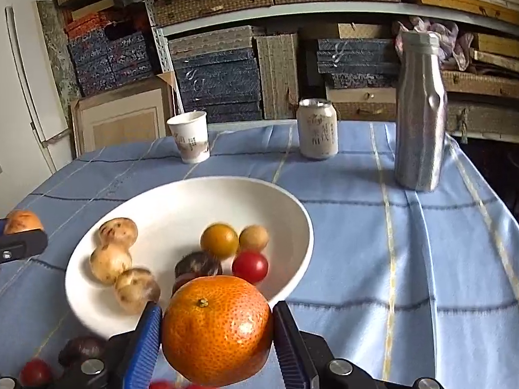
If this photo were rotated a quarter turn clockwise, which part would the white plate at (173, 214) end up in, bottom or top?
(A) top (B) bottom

A

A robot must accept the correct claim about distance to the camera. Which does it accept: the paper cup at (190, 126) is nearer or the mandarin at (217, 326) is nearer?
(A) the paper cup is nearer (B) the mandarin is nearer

B

